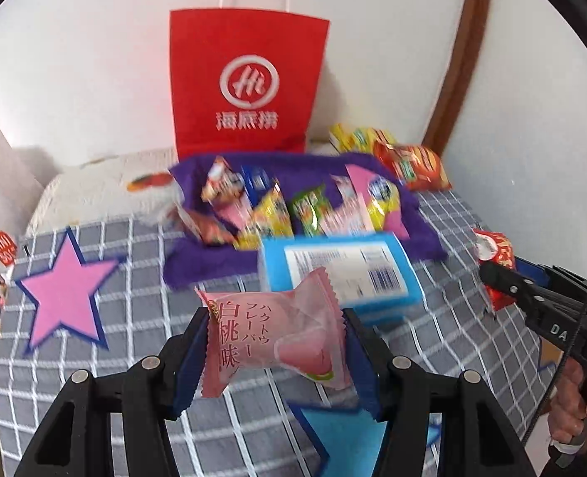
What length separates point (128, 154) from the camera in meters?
0.409

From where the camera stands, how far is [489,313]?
0.289 meters

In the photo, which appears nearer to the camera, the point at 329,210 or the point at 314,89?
the point at 329,210

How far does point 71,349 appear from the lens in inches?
6.49

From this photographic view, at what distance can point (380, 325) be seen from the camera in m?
0.255

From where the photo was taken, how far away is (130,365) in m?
0.178

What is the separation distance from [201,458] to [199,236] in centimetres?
20.8

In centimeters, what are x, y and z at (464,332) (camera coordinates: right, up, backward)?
(22.8, -12.0, -26.6)

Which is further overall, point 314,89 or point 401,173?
point 401,173

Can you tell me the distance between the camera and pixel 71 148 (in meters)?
0.341

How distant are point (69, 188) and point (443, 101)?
918mm

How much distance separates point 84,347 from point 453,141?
906mm

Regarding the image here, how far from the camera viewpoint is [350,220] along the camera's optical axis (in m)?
0.310

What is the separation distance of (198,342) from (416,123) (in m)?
0.773

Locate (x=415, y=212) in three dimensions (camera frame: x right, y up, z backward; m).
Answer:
(0.189, 0.040, -0.364)

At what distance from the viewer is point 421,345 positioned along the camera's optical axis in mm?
248

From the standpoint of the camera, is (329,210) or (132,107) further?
(132,107)

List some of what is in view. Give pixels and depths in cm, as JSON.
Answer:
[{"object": "red paper bag", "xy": [246, 83], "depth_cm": 31.1}, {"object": "white label", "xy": [342, 268], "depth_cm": 23.1}, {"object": "checked cloth", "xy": [91, 365], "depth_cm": 16.3}, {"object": "pink peach-flavour snack packet", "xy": [275, 337], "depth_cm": 9.8}, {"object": "purple cloth", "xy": [309, 179], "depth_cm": 41.2}]
